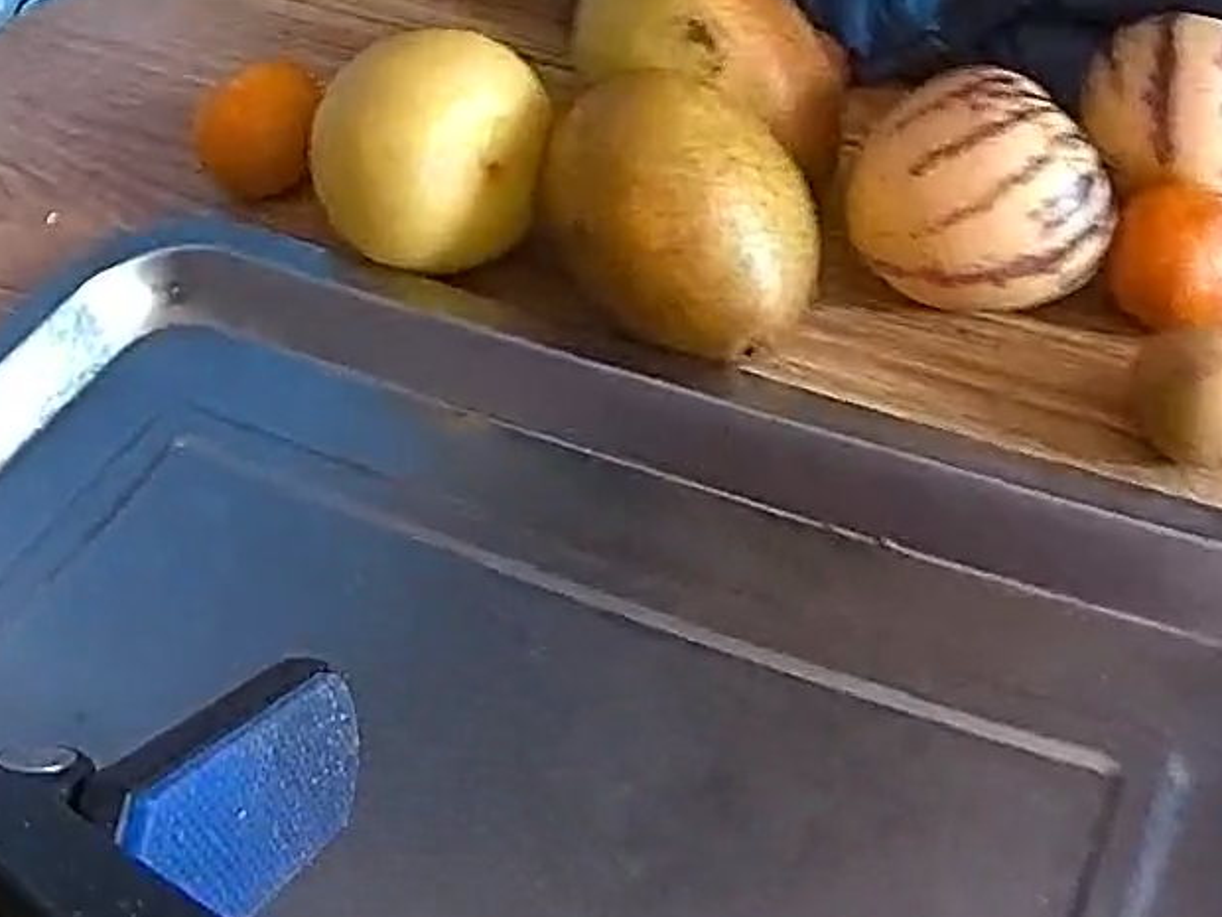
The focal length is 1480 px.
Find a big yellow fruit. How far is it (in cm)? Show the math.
Pixel: (436, 121)
Endpoints: (400, 269), (454, 28)
Size in pixels = √((454 − 400)² + (269 − 28)²) = 247 px
Real size ≈ 5.3 cm
Depth = focal length × real size ÷ size in pixels = 1480 × 5.3 ÷ 247 = 31.8 cm
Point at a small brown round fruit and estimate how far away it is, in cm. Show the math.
Pixel: (1191, 377)
Endpoints: (1197, 330), (1197, 468)
Size in pixels = 468 − 330 = 138 px
Real size ≈ 2.7 cm
Depth = focal length × real size ÷ size in pixels = 1480 × 2.7 ÷ 138 = 29.0 cm
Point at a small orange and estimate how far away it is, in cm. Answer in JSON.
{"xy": [1181, 263], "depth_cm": 30.3}
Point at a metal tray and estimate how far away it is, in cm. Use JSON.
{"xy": [787, 726], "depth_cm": 23.8}
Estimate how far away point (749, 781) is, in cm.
22.9
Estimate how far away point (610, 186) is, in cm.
28.1
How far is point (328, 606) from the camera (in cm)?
25.3
